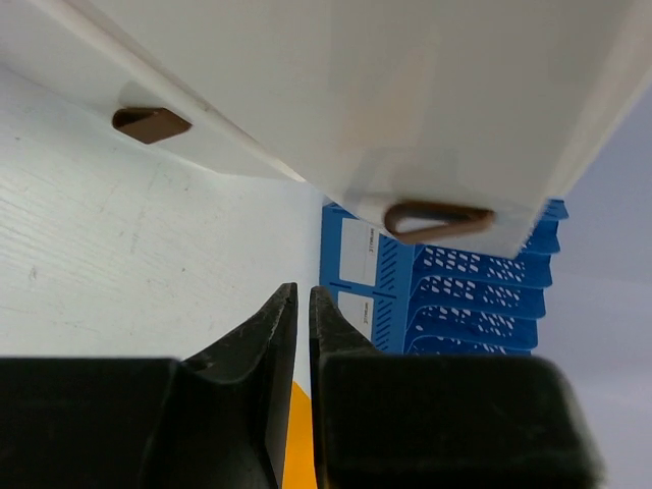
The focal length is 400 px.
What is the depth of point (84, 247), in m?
0.23
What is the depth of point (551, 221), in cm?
62.9
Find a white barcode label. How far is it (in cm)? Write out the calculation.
Location: (359, 259)
Opposite edges: (340, 251), (377, 253)
Apparent span = √((377 - 340)² + (253 - 251)²) = 37 px
Real span ≈ 5.0 cm
Distance = focal length × real span / apparent span = 400 × 5.0 / 37 = 54.1 cm
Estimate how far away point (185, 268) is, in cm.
31.3
